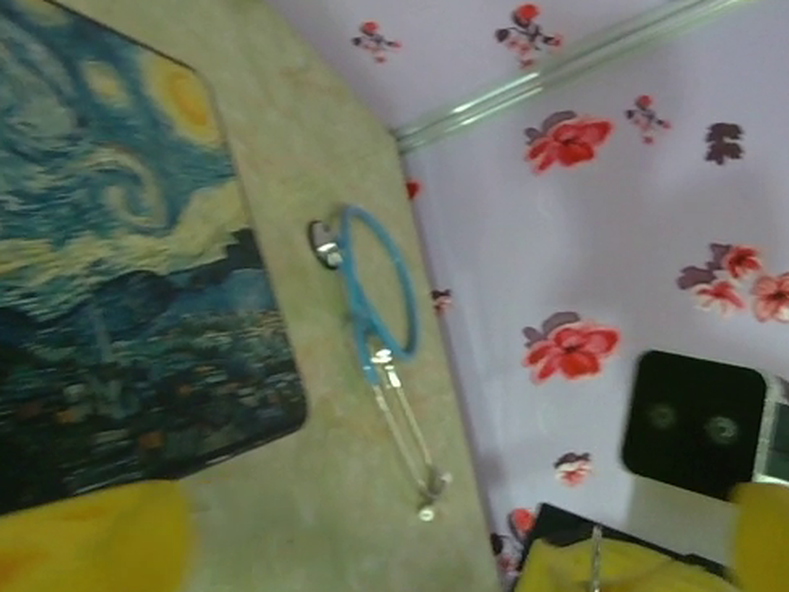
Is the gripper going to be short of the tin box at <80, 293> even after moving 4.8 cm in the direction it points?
Yes.

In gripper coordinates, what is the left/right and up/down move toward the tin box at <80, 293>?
It's 11.7 cm left and 2.7 cm down in the gripper's frame.

